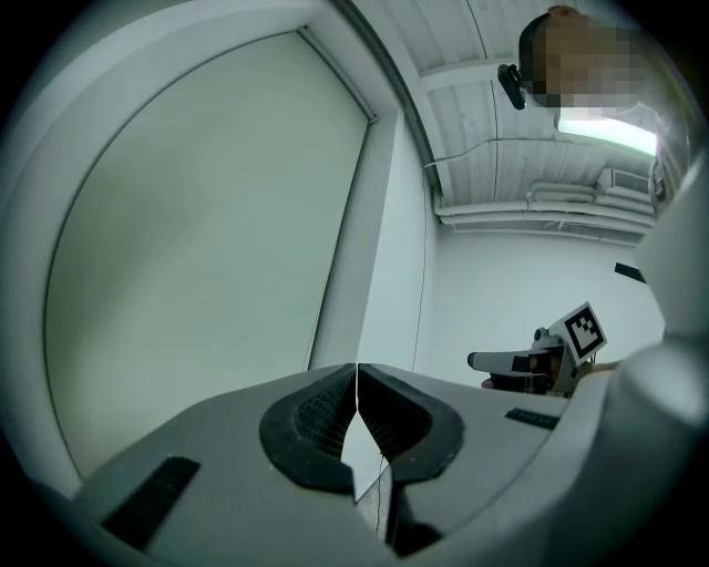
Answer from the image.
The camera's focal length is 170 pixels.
Query: The blind @ x=209, y=255 is less than 0.7 m from camera, true?
Result: yes
Query: i need the depth for the spot at x=254, y=225
(in m) Roughly is fine.
Result: Estimated at 0.43 m.
Query: How do the spot at x=314, y=418 and the spot at x=226, y=254 compare, which is closer to the camera?
Result: The spot at x=314, y=418 is closer.
Query: Compare the depth of the spot at x=372, y=311 and the spot at x=494, y=381. Which is farther?
Result: I'd go with the spot at x=372, y=311.
Query: For this image, determine the depth of the spot at x=413, y=179. (in m) Roughly is fine.
Result: Approximately 1.06 m.
Query: does the spot at x=427, y=312 sit further than 4 m away from the lens
Result: no
Query: The spot at x=372, y=311 to the blind @ x=209, y=255, how far, in m? Roughly is fine.
Result: Around 0.54 m.
